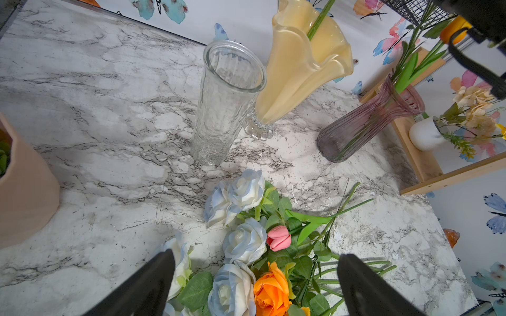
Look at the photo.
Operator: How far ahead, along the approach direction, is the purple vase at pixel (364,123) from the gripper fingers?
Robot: 311 mm forward.
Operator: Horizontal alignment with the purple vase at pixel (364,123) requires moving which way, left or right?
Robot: For the purple vase at pixel (364,123), it's right.
